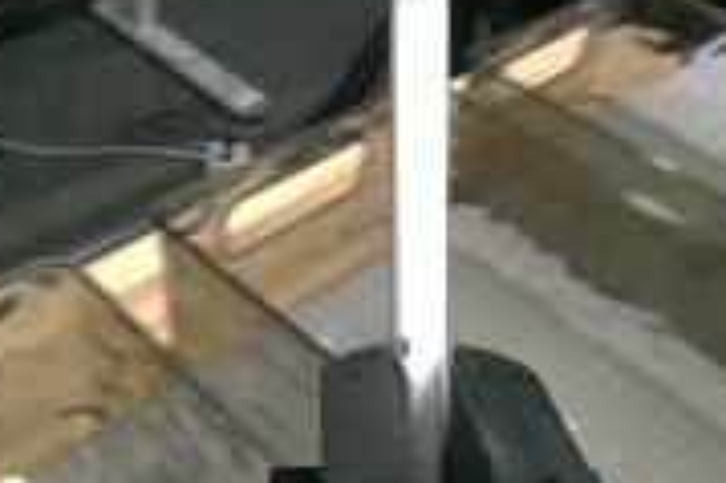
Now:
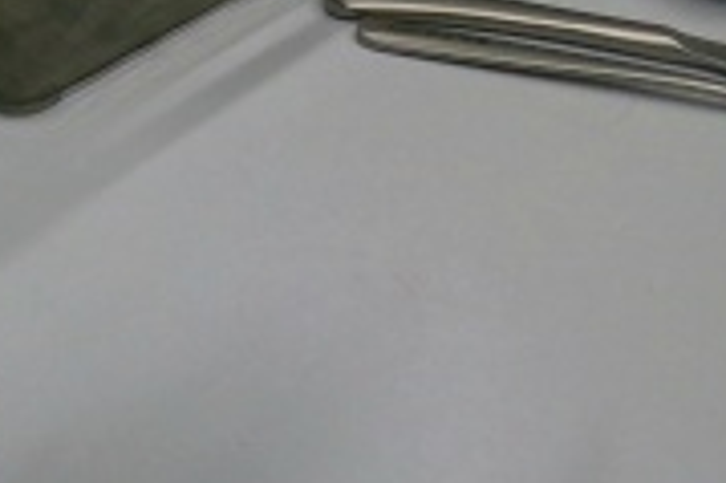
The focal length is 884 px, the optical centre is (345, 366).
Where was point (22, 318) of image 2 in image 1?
out of view
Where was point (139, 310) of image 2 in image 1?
out of view
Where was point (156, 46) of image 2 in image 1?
out of view
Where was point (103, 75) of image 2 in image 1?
out of view
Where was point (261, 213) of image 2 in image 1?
out of view
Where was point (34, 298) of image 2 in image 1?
out of view
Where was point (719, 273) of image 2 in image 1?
out of view
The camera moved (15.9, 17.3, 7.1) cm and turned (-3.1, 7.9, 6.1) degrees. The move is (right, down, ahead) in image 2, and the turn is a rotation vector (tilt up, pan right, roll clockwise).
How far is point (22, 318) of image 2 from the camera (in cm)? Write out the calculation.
Same point in image 1: out of view, so can't triangulate
Depth by eye ≈ 17.9 cm
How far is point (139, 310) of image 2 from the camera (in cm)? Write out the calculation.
Same point in image 1: out of view, so can't triangulate
Depth by eye ≈ 18.5 cm
